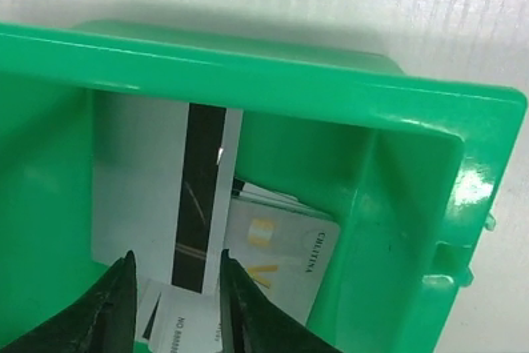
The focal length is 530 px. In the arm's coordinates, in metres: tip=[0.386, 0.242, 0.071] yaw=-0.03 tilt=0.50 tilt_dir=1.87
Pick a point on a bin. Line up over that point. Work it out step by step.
Bin: pixel (376, 172)
Going straight down, the gripper lands at: (201, 209)
Offset right in the image ≈ 0.057 m
Offset up in the image ≈ 0.019 m
Image right, in the arm's axes = (cos(yaw), sin(yaw)) = (cos(-0.03), sin(-0.03)) = (1.000, -0.030)
Image up, in the arm's axes = (-sin(yaw), cos(yaw)) = (0.030, 1.000)
Move = offset right × image right + offset up × image up = 0.057 × (1.000, -0.030) + 0.019 × (0.030, 1.000) = (0.058, 0.017) m
Goal = tip + move = (0.386, 0.242) + (0.058, 0.017) = (0.444, 0.259) m
Distance to move = √(0.058² + 0.017²) = 0.060 m
Already lined up (within 0.02 m)? 0.060 ≥ 0.02, so no
